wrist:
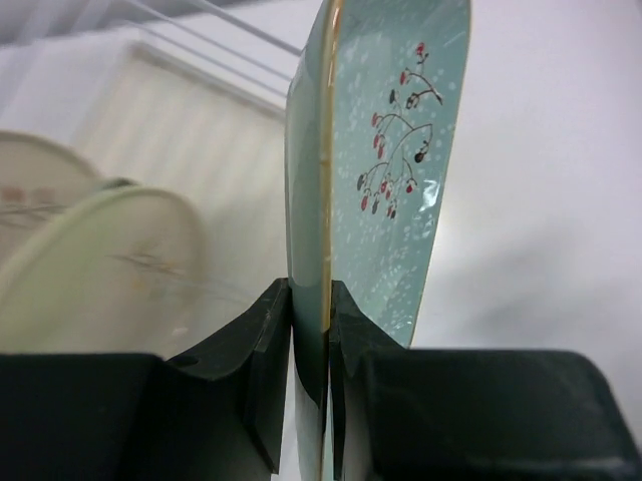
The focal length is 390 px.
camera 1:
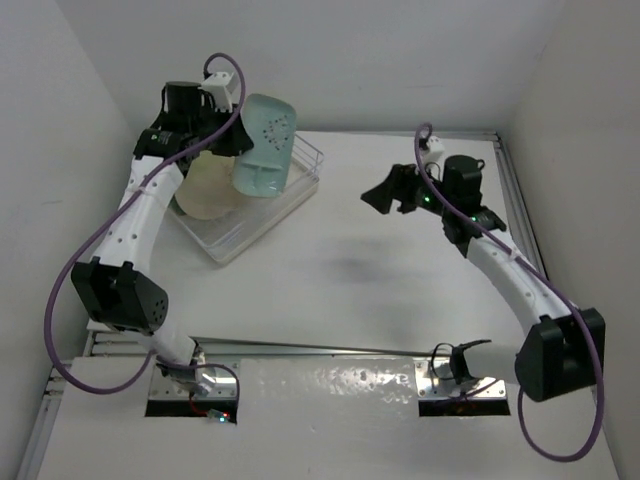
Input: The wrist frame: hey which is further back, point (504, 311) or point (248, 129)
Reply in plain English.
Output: Checking point (504, 311) against point (248, 129), the farther from the camera turns out to be point (504, 311).
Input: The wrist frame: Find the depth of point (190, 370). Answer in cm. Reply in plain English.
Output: The camera's distance to point (190, 370) comes out to 6.8 cm.
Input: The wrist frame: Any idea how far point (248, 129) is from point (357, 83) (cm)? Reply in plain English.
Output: The real-world distance between point (248, 129) and point (357, 83) is approximately 32.3 cm.
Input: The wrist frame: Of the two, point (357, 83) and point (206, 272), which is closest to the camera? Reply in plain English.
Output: Measured from the camera, the closer of point (357, 83) and point (206, 272) is point (357, 83).
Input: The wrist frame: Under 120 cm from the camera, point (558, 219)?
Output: Yes
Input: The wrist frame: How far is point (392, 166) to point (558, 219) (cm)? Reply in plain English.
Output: Going straight from point (392, 166) to point (558, 219) covers 48.4 cm.
